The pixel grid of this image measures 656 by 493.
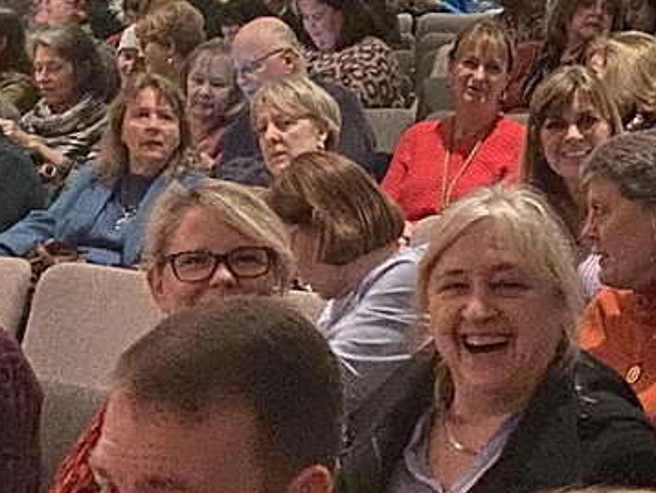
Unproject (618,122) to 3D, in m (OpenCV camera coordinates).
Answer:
(0.62, -0.27, 4.09)

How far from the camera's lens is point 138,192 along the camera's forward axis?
4.98 meters

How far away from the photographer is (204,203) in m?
2.97

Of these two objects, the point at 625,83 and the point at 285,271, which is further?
the point at 625,83

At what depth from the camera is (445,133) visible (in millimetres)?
5165

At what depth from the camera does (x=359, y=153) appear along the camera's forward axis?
5.23 m

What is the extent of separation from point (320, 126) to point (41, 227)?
882 millimetres

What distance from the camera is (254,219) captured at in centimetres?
296

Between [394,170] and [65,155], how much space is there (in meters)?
1.22

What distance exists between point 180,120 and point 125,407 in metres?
3.33

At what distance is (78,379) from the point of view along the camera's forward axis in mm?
3740

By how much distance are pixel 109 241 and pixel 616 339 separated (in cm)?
218

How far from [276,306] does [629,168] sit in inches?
57.4

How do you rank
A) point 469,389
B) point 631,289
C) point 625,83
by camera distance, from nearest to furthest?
1. point 469,389
2. point 631,289
3. point 625,83

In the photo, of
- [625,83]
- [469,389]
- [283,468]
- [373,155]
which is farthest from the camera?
[373,155]

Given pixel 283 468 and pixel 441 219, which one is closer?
pixel 283 468

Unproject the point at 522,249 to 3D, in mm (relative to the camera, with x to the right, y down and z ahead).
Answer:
(265, 4, 2592)

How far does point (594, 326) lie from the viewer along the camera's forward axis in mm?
3109

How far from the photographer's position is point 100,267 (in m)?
3.80

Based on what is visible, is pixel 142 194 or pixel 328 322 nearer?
pixel 328 322

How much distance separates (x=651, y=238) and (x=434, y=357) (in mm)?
522

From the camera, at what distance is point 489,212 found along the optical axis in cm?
262

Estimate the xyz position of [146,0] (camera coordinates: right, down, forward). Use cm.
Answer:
(-71, -96, 756)
